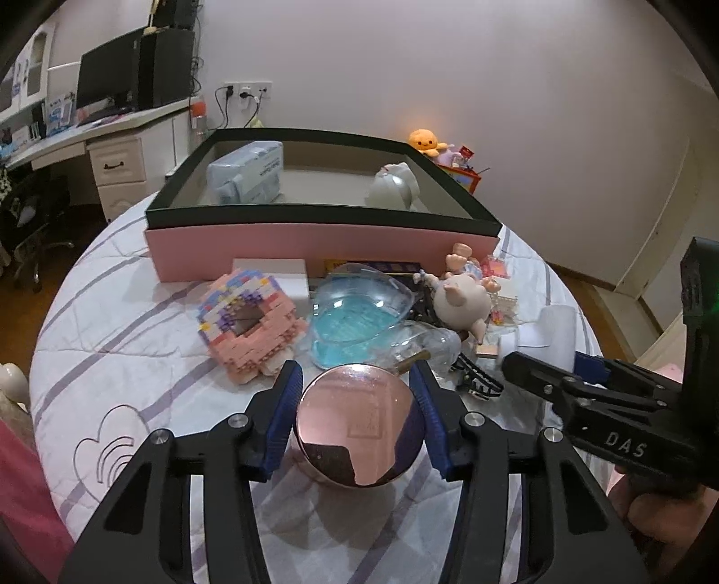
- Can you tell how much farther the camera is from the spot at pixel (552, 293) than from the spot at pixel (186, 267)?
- Roughly 9 cm.
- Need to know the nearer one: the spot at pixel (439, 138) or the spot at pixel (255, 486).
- The nearer one is the spot at pixel (255, 486).
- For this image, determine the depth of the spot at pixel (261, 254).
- It's 18 cm away.
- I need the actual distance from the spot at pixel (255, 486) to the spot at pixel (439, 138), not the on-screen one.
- My estimate is 150 cm.
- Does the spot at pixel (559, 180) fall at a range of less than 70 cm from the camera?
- no
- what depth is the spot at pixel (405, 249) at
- 21 cm.
